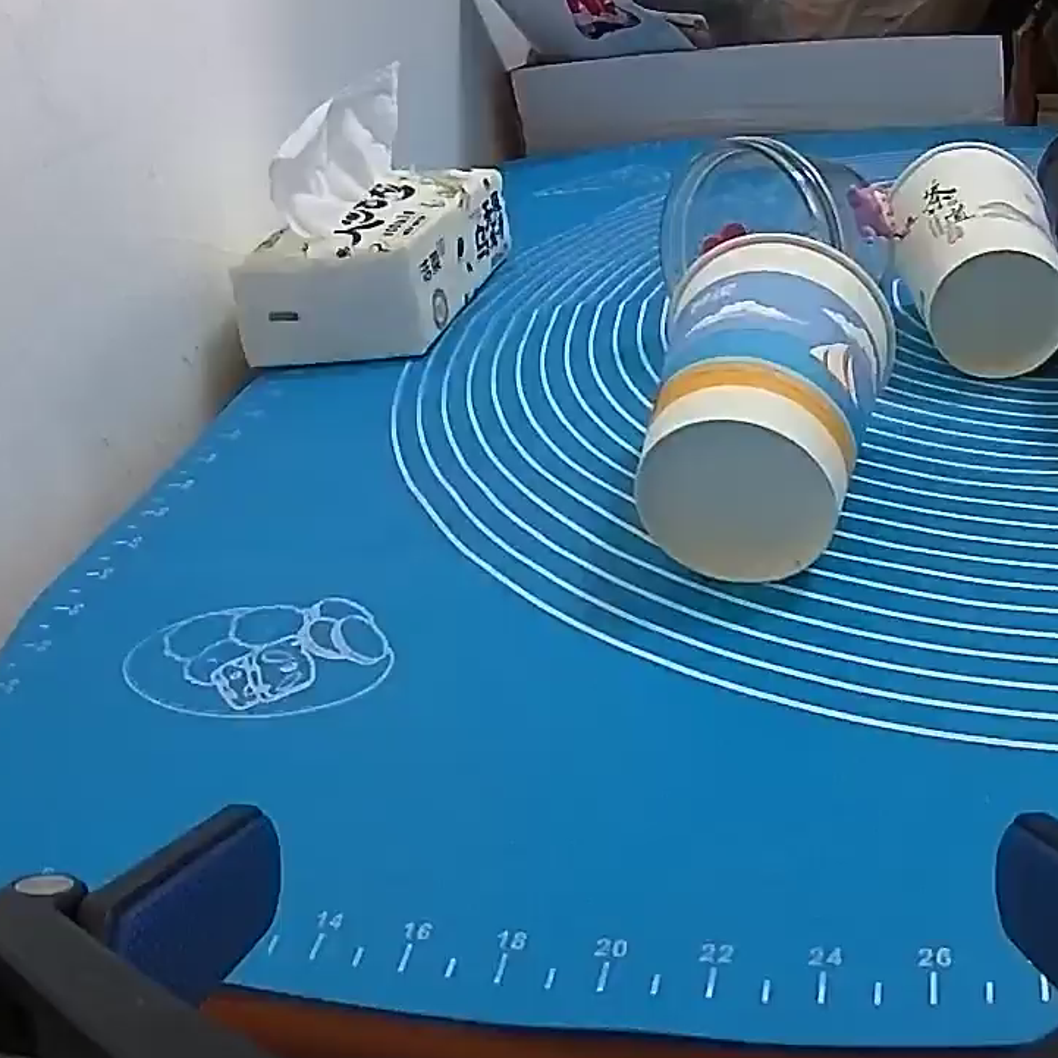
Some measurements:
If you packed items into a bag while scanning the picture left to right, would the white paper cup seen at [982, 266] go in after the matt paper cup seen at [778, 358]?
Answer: Yes.
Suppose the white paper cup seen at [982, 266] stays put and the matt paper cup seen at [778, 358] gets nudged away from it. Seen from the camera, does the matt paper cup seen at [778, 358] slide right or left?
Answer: Left.
